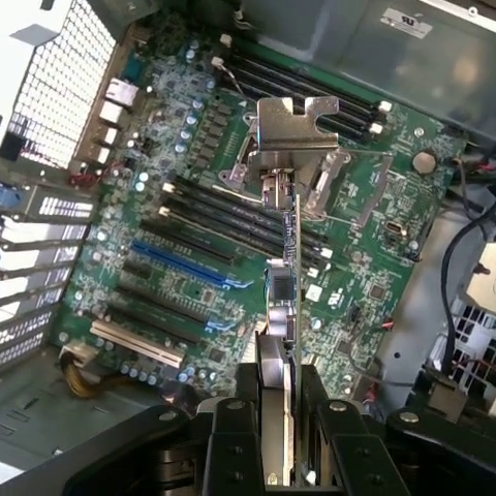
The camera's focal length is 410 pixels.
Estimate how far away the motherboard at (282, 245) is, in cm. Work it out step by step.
True span ~ 28.8 cm
Endpoints: (104, 176), (402, 292)
Span in the image = sqrt((402 - 104)**2 + (292 - 176)**2) = 320 px
Depth = focal length * true span / span in the image = 410 * 28.8 / 320 = 36.9 cm
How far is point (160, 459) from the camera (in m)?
0.093
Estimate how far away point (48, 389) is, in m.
0.319
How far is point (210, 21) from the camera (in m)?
0.346
